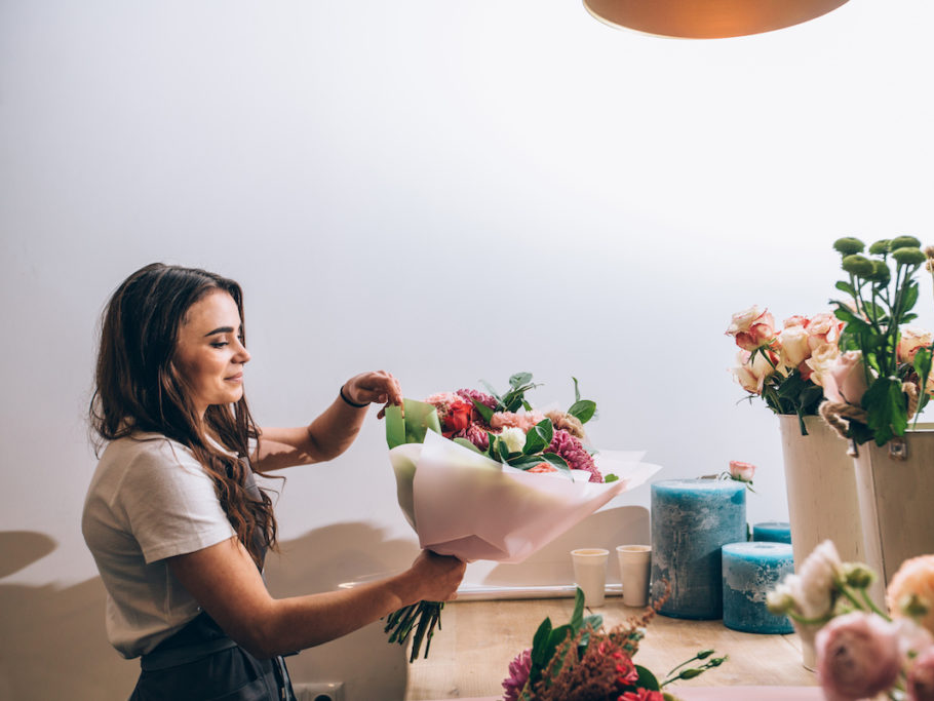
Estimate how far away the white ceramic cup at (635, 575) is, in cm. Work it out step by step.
Opposite edges: (633, 544), (633, 607)
Actual span: about 13.4 cm
Span in the image = 607 - 544 = 63 px
Focal length: about 780 px
Distance from the camera = focal length * actual span / span in the image = 780 * 13.4 / 63 = 165.9 cm
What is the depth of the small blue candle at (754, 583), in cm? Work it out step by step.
Opposite edges: (757, 541), (758, 633)
Actual span: about 17.1 cm
Span in the image = sqrt((758 - 757)^2 + (633 - 541)^2) = 92 px
Distance from the camera = focal length * actual span / span in the image = 780 * 17.1 / 92 = 145.0 cm
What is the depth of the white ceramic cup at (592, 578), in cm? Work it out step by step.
Opposite edges: (589, 548), (589, 608)
Actual span: about 12.6 cm
Span in the image = 608 - 548 = 60 px
Distance from the camera = focal length * actual span / span in the image = 780 * 12.6 / 60 = 163.8 cm
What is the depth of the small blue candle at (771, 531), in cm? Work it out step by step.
Opposite edges: (752, 531), (791, 533)
Actual span: about 8.0 cm
Span in the image = sqrt((791 - 752)^2 + (533 - 531)^2) = 39 px
Distance from the camera = focal length * actual span / span in the image = 780 * 8.0 / 39 = 160.0 cm
